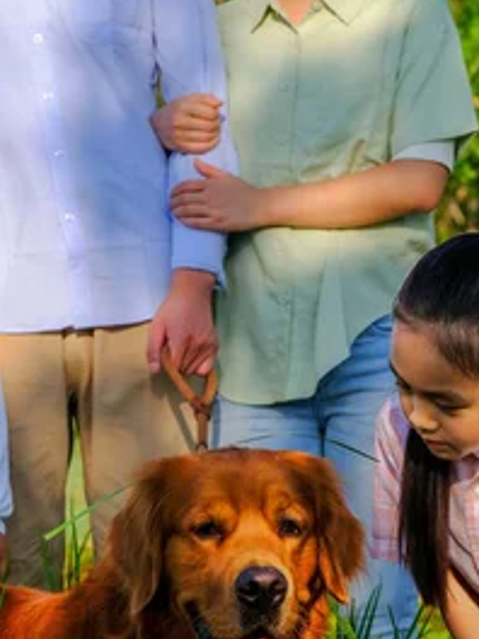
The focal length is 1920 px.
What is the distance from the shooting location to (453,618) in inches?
144

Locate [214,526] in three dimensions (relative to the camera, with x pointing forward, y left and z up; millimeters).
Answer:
(3537, 47, -380)

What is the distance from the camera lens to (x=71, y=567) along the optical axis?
4978 mm

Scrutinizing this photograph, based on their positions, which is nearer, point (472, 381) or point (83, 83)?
point (472, 381)

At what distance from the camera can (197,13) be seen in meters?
4.39

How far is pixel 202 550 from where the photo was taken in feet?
11.5

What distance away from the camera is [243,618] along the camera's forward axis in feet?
11.2

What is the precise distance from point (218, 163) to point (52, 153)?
1.26 feet

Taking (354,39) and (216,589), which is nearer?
(216,589)

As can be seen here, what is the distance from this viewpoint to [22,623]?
3717mm

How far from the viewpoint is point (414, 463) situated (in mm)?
3626

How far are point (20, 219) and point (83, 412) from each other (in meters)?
0.47

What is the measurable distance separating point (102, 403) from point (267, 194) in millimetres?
600

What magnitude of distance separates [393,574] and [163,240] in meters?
1.03

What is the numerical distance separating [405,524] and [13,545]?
3.99ft

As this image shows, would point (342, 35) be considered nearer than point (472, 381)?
No

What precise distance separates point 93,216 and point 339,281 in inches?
23.4

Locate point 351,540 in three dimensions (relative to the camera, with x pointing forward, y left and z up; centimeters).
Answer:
(369, -22, -42)

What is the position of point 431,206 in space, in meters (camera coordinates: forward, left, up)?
(4.43, -0.44, 0.26)

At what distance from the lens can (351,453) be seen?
4.49 metres

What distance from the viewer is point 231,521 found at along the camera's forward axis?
3536 mm
